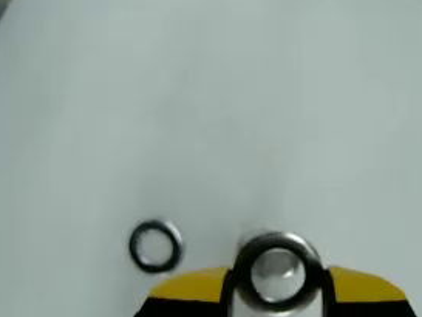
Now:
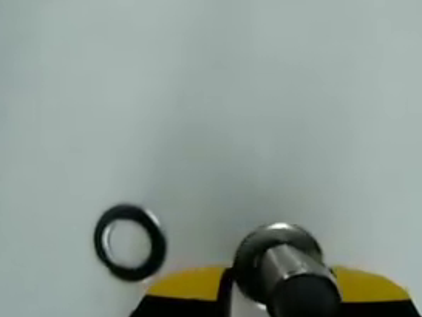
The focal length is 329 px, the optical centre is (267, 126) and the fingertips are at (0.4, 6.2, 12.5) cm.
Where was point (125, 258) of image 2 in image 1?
[152, 257]
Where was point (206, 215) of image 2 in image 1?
[212, 227]
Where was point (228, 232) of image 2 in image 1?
[228, 239]
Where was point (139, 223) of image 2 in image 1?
[163, 231]
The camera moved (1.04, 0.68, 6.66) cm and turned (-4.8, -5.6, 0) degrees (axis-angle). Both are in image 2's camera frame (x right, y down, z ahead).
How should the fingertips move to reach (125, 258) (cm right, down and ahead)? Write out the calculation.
Same point in image 1: (152, 257)
Lens distortion: large, but it has little effect on this depth
Without the rotation = (152, 257) rotated by (4.8, 5.6, 0) degrees = (190, 223)
Parallax in x = 190 - 125 = 65 px
Pixels from centre = 190 - 267 = -77 px
Depth = (focal length * move right - pixels from centre * move ahead) / parallax = (329 * 1.04 - (-77) * 6.66) / 65 = (342.16 - (-512.82)) / 65 = 854.98 / 65 = 13.2 cm
Right of the camera: about -6.5 cm
Down from the camera: about 6.1 cm
Offset = (right, down, depth) - fingertips = (-6.5, 6.1, 13.2) - (0.4, 6.2, 12.5) = (-6.9, -0.1, 0.7) cm
If I closed now, would that point be between the fingertips? no
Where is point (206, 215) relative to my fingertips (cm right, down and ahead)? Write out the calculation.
Same point in image 1: (212, 227)
Lens distortion: small
Without the rotation = (212, 227) rotated by (4.8, 5.6, 0) degrees = (245, 197)
Parallax in x = 245 - 206 = 39 px
Pixels from centre = 245 - 267 = -22 px
Depth = (focal length * move right - pixels from centre * move ahead) / parallax = (329 * 1.04 - (-22) * 6.66) / 39 = (342.16 - (-146.52)) / 39 = 488.68 / 39 = 12.5 cm
Right of the camera = (x - centre x) * depth / focal length = (206 - 267) * 12.5 / 329 = -2.3 cm
Down from the camera = (y - centre y) * depth / focal length = (215 - 126) * 12.5 / 329 = 3.4 cm
Offset = (right, down, depth) - fingertips = (-2.3, 3.4, 12.5) - (0.4, 6.2, 12.5) = (-2.7, -2.8, 0.0) cm
If I closed now, would that point be between the fingertips? no
